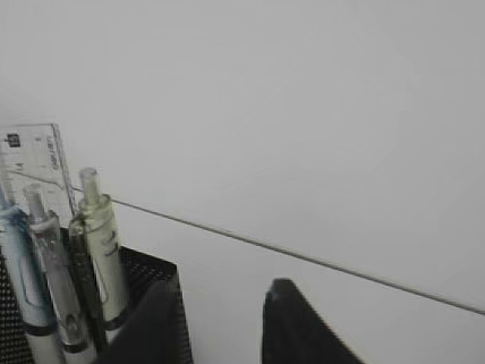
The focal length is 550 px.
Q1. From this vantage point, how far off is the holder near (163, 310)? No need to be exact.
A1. 99mm

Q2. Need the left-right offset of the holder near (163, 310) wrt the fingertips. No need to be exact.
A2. 10mm to the left

